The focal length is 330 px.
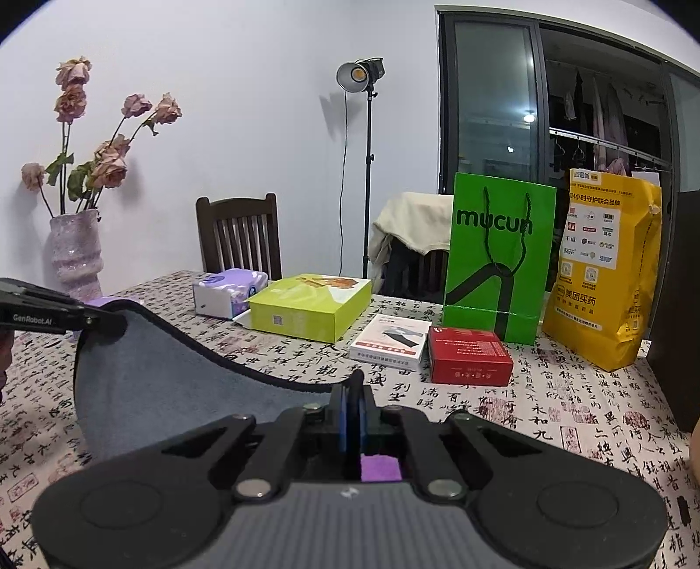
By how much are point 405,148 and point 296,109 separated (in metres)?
0.709

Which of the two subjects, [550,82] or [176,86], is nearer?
[176,86]

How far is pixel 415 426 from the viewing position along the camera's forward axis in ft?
0.266

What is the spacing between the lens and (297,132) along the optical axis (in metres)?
1.399

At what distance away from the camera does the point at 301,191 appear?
1527mm

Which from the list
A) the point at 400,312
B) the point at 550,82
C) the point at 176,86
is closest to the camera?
the point at 400,312

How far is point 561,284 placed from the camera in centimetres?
46.5

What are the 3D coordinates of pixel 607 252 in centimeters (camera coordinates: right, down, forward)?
(39.4, -9.7, 38.1)

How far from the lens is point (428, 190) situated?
1.796m

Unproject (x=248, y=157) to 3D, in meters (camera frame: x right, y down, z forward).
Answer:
(-0.412, -0.630, 1.144)

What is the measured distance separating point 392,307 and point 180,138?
855 mm

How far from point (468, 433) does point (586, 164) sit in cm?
320.3

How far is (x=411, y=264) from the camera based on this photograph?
138.3 centimetres

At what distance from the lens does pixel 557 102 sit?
212.5cm

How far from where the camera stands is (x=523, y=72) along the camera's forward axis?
4.568ft

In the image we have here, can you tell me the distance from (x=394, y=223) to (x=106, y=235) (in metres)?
1.076

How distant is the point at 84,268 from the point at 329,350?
577mm

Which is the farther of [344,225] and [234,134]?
[344,225]

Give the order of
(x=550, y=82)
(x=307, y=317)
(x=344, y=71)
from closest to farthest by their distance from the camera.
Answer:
(x=307, y=317), (x=344, y=71), (x=550, y=82)

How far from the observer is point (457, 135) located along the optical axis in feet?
5.637

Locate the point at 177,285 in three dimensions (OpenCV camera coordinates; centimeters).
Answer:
(-47.1, -8.0, 79.0)

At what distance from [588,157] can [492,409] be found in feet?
9.888

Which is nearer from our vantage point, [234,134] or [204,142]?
[204,142]
